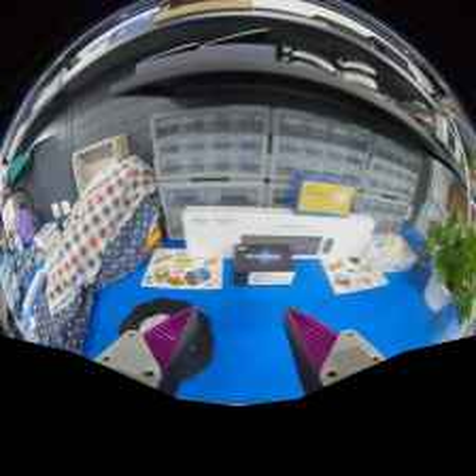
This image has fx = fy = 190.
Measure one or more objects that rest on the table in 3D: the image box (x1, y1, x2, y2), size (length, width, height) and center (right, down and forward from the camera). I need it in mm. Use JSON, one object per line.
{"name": "small black box", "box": [234, 244, 295, 285], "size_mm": [141, 90, 56], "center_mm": [63, 71, 456]}

